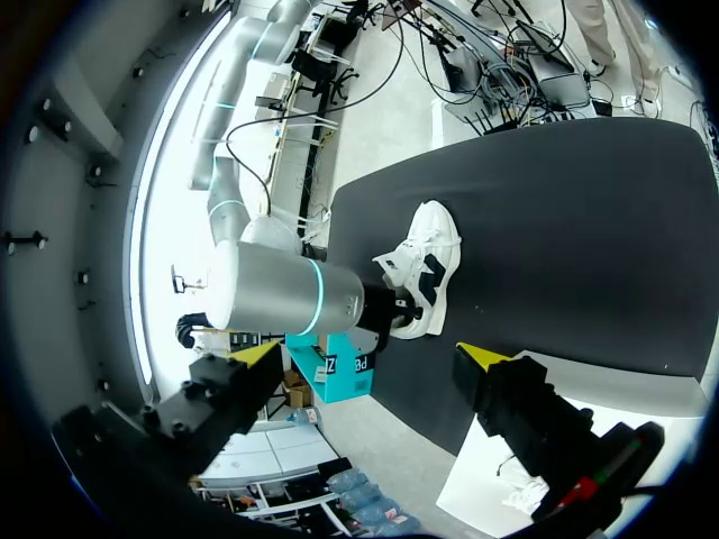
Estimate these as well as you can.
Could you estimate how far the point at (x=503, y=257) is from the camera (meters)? 0.37 meters.
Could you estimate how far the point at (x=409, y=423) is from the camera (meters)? 0.51 meters.
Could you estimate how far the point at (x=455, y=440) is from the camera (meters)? 0.39 meters.
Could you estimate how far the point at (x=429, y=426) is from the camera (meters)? 0.46 meters.
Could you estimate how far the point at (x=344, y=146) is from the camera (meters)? 2.64 meters.
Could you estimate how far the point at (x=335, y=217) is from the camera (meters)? 0.93 meters.
